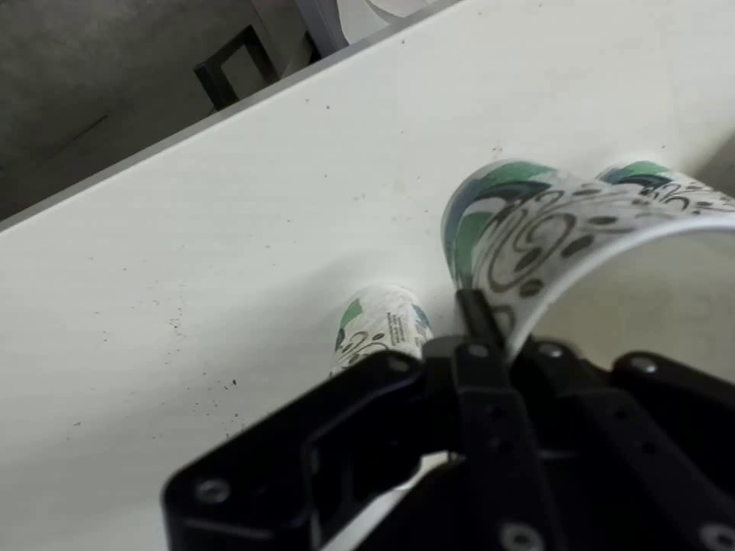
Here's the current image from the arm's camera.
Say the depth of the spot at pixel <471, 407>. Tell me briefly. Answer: I'd estimate 10.0 cm.
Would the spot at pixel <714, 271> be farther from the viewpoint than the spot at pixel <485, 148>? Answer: nope
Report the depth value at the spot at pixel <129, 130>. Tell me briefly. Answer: It's roughly 120.7 cm from the lens.
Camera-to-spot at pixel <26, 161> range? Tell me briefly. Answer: I'd say 123.6 cm.
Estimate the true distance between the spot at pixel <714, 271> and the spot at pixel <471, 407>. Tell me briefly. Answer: I get 10.6 cm.
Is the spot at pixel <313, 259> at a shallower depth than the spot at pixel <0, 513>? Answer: yep
